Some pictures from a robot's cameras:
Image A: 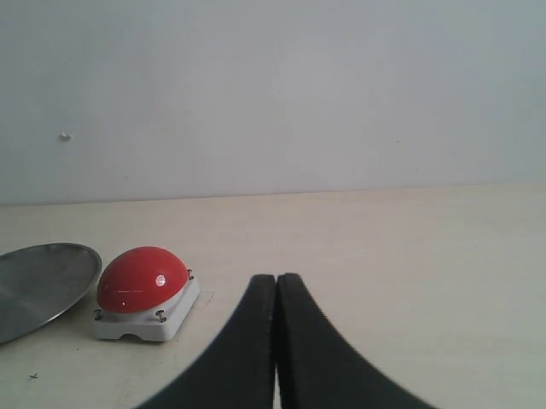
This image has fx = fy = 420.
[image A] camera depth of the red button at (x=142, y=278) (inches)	16.3
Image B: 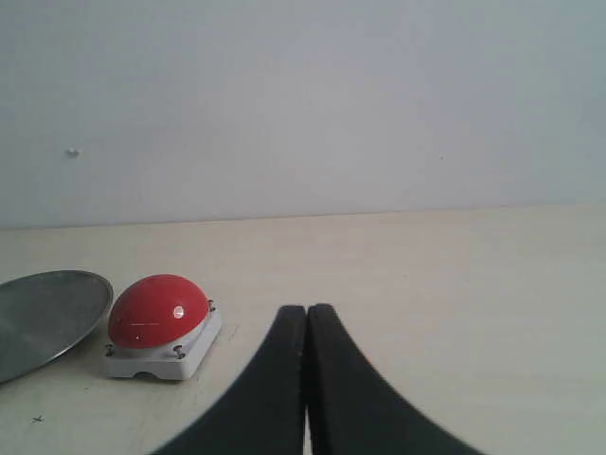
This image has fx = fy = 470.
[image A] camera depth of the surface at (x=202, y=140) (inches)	26.8
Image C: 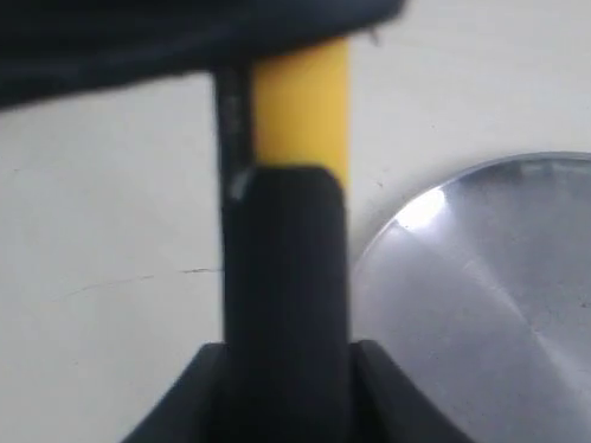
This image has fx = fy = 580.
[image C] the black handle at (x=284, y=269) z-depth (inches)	3.4
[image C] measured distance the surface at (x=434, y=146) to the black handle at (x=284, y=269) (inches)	13.1
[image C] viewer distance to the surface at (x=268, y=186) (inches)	3.4
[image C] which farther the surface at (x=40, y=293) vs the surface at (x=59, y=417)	surface at (x=40, y=293)
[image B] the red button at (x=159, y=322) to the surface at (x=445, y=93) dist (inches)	17.5
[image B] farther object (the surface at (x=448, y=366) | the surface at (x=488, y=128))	surface at (x=488, y=128)
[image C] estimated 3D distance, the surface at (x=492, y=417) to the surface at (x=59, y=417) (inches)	11.7
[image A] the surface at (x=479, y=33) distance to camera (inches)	22.3
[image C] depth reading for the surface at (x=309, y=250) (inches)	3.4
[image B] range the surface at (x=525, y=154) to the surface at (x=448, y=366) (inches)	14.1
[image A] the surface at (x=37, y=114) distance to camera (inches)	27.4
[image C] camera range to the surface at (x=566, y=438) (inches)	10.2
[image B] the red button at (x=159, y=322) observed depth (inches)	16.1
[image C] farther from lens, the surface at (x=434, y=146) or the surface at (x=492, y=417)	surface at (x=434, y=146)
